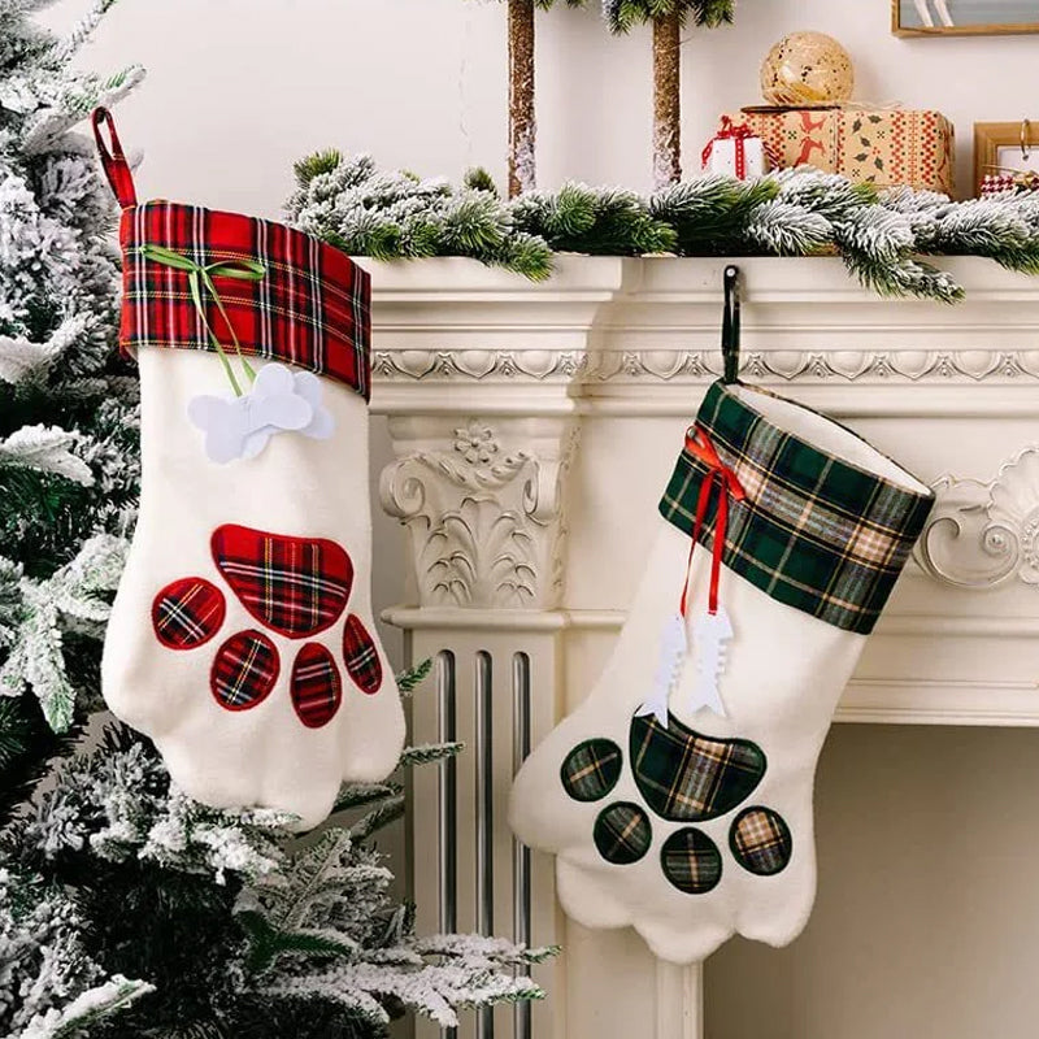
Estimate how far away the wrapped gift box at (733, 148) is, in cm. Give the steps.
Endpoints: (700, 155), (766, 155)
Real span ≈ 5.8 cm
Span in pixels = 766 - 700 = 66 px
Focal length ≈ 1520 px
Distance from the camera = focal length × real span / span in pixels = 1520 × 5.8 / 66 = 133.6 cm
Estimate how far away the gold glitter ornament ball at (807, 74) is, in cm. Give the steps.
Endpoints: (760, 72), (855, 73)
Real span ≈ 8.8 cm
Span in pixels = √((855 - 760)² + (73 - 72)²) = 95 px
Distance from the camera = focal length × real span / span in pixels = 1520 × 8.8 / 95 = 140.8 cm
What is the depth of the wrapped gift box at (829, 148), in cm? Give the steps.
Endpoints: (731, 122), (954, 135)
Real span ≈ 19.8 cm
Span in pixels = √((954 - 731)² + (135 - 122)²) = 223 px
Distance from the camera = focal length × real span / span in pixels = 1520 × 19.8 / 223 = 135.0 cm
